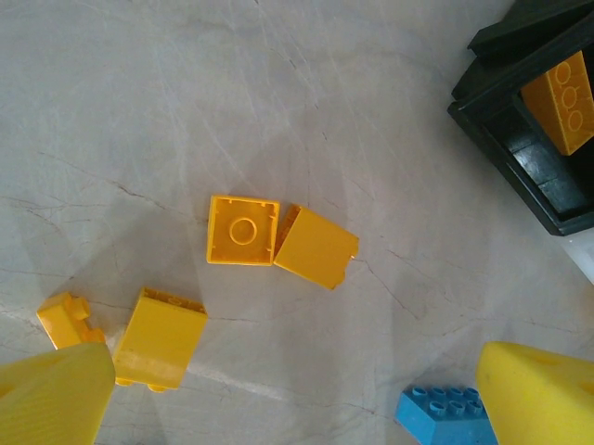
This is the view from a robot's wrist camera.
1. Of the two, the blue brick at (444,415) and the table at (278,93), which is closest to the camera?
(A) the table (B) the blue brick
A
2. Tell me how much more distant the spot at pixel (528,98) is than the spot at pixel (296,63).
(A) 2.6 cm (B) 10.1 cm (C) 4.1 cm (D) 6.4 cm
C
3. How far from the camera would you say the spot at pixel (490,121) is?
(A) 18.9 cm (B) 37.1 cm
A
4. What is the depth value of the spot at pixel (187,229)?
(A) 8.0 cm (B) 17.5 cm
B
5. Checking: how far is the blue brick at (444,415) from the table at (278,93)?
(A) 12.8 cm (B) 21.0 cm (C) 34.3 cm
B
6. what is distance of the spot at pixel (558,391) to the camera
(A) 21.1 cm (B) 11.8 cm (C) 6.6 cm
C
